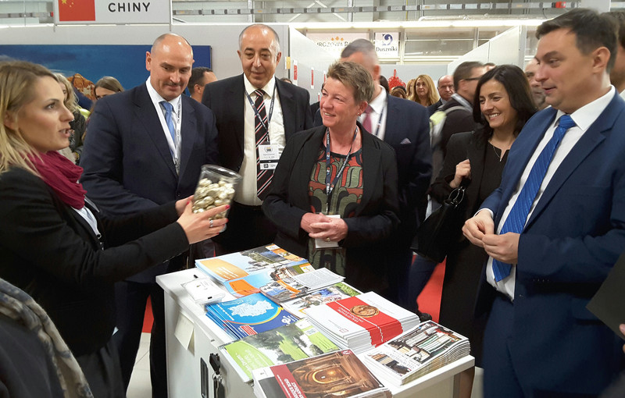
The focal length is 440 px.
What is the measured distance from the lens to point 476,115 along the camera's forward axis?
7.97 ft

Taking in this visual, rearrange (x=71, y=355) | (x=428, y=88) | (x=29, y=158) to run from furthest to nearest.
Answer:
(x=428, y=88)
(x=29, y=158)
(x=71, y=355)

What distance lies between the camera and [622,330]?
109 cm

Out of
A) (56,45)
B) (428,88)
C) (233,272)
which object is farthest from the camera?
(56,45)

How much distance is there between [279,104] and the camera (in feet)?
9.33

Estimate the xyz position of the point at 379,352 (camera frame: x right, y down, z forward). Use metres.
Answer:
(0.20, 0.47, 1.33)

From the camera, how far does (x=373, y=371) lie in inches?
49.8

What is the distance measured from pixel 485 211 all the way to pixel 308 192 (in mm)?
843

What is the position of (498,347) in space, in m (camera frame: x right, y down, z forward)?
(0.68, 0.55, 1.60)

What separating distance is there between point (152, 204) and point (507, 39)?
5.25 metres

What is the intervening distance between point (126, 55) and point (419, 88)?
4.22m

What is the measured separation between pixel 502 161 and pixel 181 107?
5.68ft

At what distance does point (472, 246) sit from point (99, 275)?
170 centimetres

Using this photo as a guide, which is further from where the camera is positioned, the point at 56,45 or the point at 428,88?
the point at 56,45

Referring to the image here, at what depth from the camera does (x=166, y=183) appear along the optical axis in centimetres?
225

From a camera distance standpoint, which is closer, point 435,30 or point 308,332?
point 308,332

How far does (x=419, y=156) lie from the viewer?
8.97 ft

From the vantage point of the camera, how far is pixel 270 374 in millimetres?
1176

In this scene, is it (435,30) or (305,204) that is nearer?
(305,204)

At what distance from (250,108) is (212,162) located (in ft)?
1.49

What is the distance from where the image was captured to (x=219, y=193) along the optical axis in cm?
157

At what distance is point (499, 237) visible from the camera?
58.4 inches

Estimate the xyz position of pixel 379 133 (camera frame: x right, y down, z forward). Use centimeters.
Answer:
(42, -41, 273)
